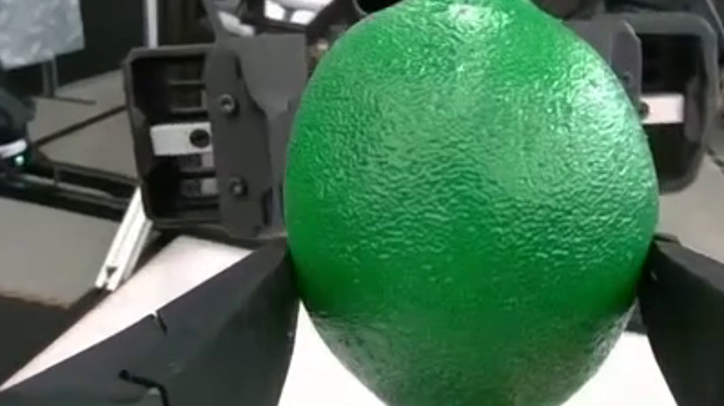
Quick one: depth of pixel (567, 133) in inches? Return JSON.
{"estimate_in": 3.5}
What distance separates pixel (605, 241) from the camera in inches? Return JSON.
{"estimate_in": 3.5}
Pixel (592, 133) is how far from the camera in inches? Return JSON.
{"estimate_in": 3.5}
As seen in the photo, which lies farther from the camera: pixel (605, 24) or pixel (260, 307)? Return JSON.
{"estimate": "pixel (605, 24)"}
